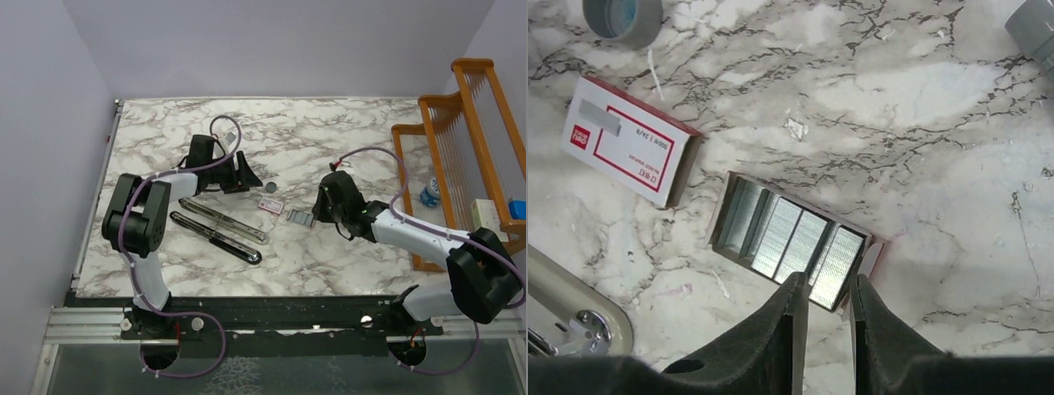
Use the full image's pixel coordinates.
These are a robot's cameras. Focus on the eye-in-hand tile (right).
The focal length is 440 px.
Question: What is the length of the white-and-red box sleeve at x=630, y=139 at its widest or tallest, whichever is longer (centimetres)? A rough figure will do. Just the number.
Answer: 7

Question: Would you say the white-and-red box sleeve at x=630, y=139 is wider than 7 cm? True or false?
Answer: False.

Question: The staples at x=793, y=241 to the white-and-red box sleeve at x=630, y=139, how far (centimetres)? A rough figure will do. Just the number.
Answer: 9

